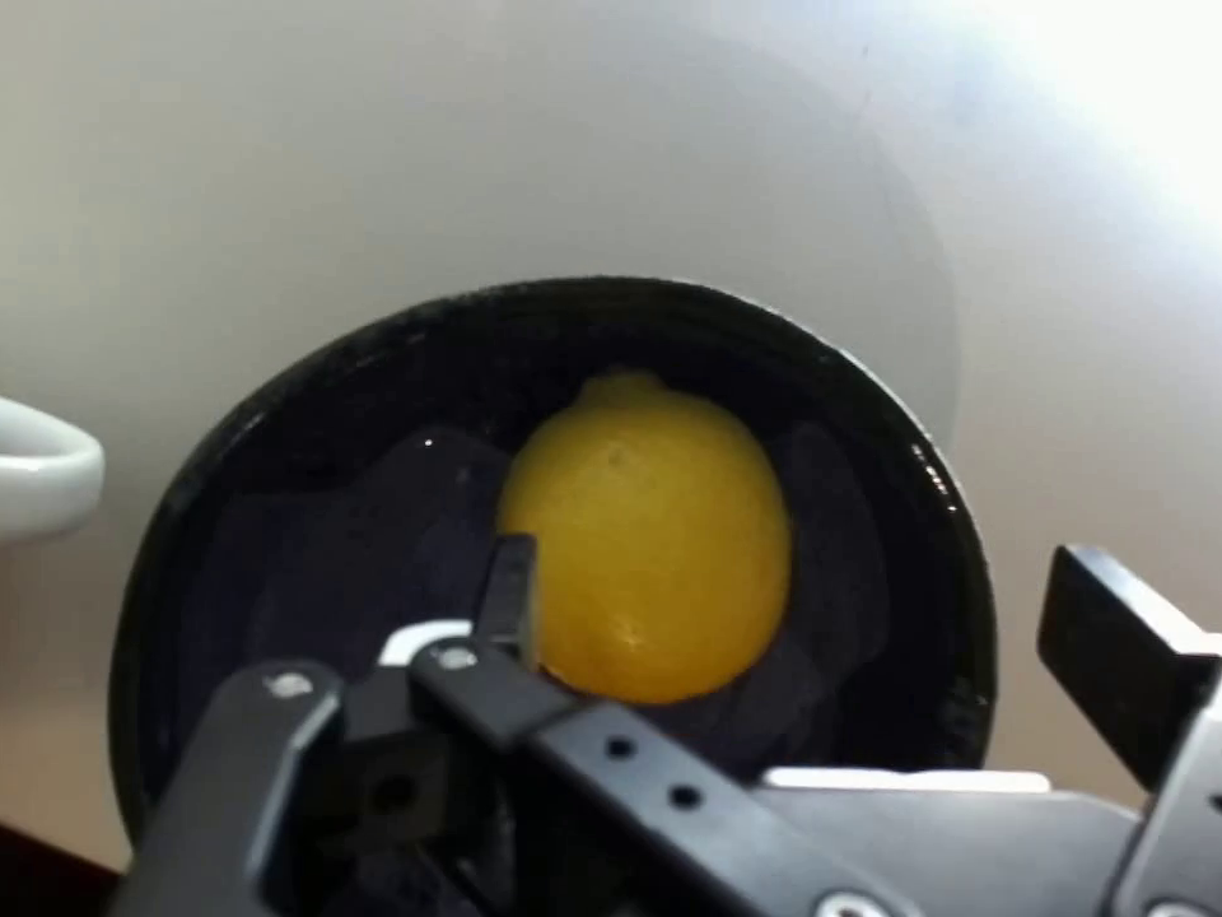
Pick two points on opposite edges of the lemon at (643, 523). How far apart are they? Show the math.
True size ≈ 7.5 cm
Opposite edges: (601, 376), (693, 694)
Size in the image = √((693 - 601)² + (694 - 376)²) = 331 px
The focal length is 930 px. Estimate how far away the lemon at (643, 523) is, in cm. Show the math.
Distance from the camera = focal length · true size / size in the image = 930 · 7.5 / 331 = 21.1 cm
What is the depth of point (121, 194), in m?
0.23
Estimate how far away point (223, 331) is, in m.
0.24
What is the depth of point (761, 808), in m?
0.08
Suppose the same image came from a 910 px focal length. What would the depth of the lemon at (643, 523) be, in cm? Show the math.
Distance from the camera = focal length · true size / size in the image = 910 · 7.5 / 331 = 20.6 cm
